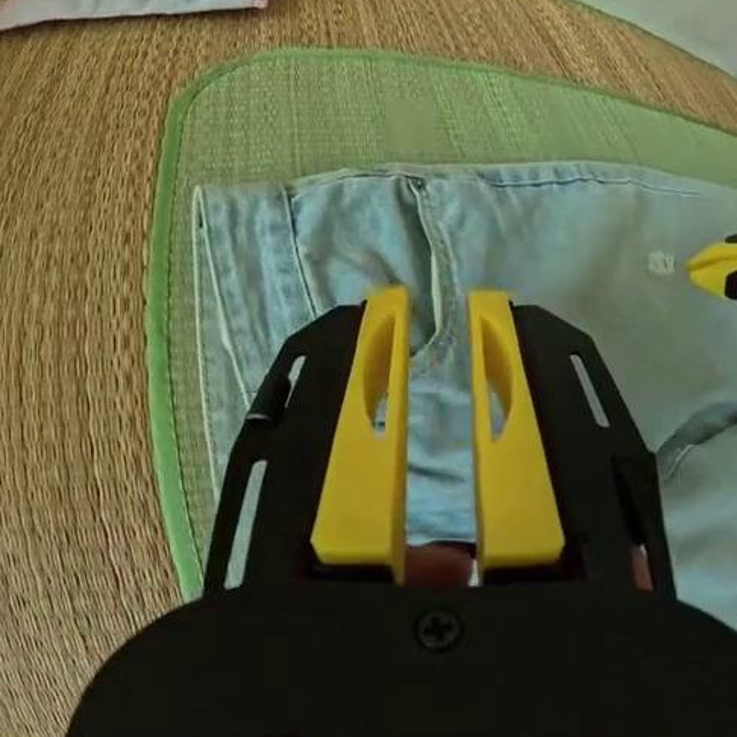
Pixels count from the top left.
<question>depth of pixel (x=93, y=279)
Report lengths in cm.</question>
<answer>roughly 28.6 cm</answer>
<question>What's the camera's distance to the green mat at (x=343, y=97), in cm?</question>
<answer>roughly 38.2 cm</answer>
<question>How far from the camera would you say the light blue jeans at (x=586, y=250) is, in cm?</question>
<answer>roughly 37.2 cm</answer>
